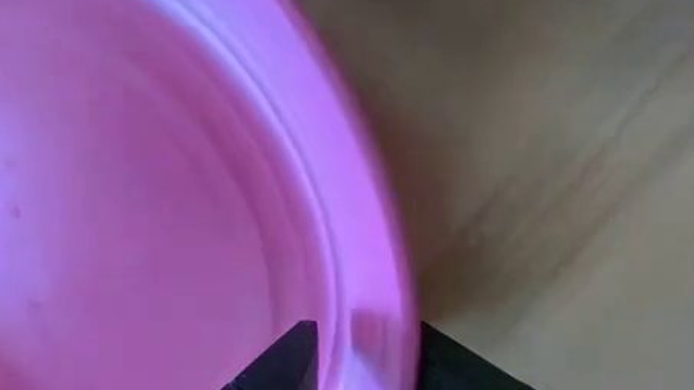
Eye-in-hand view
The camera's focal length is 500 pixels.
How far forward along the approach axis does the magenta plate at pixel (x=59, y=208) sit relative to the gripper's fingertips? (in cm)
1.7
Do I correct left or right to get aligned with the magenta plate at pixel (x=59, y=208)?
left
